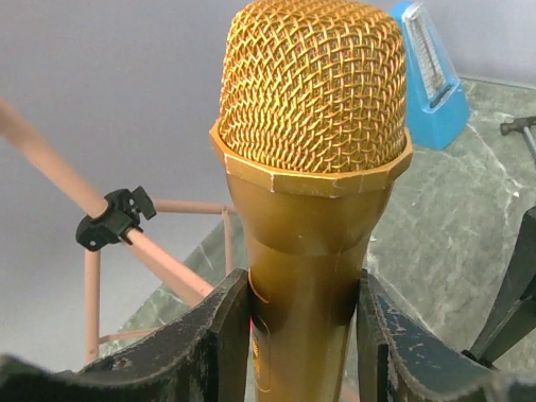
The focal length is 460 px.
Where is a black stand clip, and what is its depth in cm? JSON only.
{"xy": [104, 229], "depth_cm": 39.1}
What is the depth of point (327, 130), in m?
0.100
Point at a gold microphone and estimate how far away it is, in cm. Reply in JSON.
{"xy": [310, 136], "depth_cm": 10.0}
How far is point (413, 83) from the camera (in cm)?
63.7
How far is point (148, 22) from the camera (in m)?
0.577
